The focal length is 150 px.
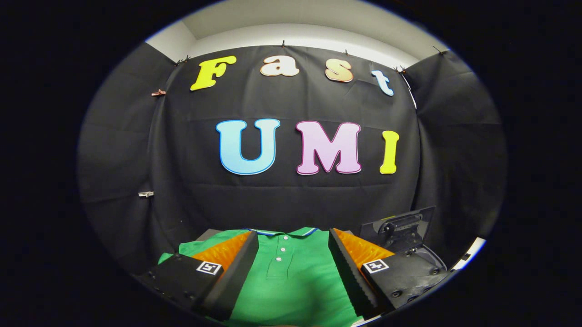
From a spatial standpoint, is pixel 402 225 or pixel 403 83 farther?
pixel 403 83

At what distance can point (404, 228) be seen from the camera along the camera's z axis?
1.177ft

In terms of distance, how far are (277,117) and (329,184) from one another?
1.722ft

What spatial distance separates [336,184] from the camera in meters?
0.830

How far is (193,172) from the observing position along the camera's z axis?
749 millimetres

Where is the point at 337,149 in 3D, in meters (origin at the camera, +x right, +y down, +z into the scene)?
(0.240, -0.133, 0.815)

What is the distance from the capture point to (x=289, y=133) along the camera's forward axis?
788mm

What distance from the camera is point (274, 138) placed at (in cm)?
78.2

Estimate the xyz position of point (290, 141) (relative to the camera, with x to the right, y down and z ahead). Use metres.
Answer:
(-0.022, -0.174, 0.792)

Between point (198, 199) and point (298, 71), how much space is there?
3.698 feet

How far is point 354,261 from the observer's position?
80mm

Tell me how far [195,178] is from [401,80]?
185.4 centimetres

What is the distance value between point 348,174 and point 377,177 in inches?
8.62

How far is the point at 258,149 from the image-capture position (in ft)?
2.552

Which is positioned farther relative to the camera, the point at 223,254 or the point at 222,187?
the point at 222,187

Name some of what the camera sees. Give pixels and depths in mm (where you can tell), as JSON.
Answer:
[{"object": "dark washing machine", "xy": [412, 252]}, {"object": "green polo shirt", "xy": [295, 277]}, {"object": "black cloth wall", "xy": [291, 200], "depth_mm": 813}]

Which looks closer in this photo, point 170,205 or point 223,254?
point 223,254

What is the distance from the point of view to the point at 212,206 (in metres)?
0.775
